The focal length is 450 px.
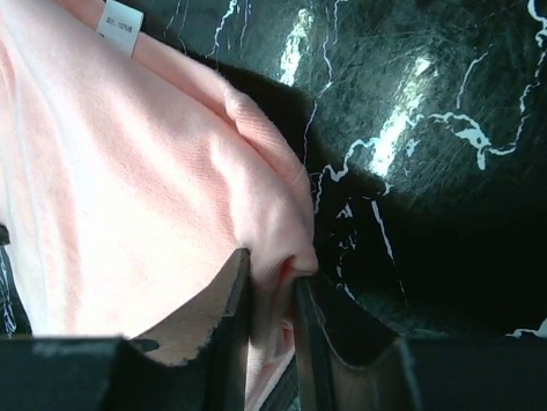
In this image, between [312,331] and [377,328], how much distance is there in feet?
0.039

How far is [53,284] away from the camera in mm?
236

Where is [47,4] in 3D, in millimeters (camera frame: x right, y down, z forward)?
(-92, -82, 182)

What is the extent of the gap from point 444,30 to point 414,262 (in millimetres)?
60

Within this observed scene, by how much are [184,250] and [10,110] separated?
0.448 ft

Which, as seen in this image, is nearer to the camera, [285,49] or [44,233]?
[285,49]

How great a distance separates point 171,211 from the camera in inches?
6.38

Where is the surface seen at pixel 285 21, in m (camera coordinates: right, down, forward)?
(0.003, -0.054, 0.131)

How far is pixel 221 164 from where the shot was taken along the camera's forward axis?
0.146 m

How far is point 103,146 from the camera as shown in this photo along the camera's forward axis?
170 millimetres

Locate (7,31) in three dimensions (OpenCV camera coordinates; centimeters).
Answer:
(-12.3, -8.0, 20.7)

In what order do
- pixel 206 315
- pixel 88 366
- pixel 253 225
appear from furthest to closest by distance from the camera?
pixel 253 225 → pixel 206 315 → pixel 88 366

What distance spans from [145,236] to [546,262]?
13.5 cm

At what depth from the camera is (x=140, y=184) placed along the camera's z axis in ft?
0.544

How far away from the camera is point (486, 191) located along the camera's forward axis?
106mm

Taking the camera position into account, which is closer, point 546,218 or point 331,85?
point 546,218

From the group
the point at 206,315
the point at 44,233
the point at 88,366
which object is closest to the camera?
the point at 88,366

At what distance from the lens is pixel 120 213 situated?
7.14 inches

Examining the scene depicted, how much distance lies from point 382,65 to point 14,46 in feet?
0.588

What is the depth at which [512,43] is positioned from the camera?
94 mm

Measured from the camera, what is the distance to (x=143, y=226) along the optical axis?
0.175m

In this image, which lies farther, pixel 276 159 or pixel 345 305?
pixel 276 159
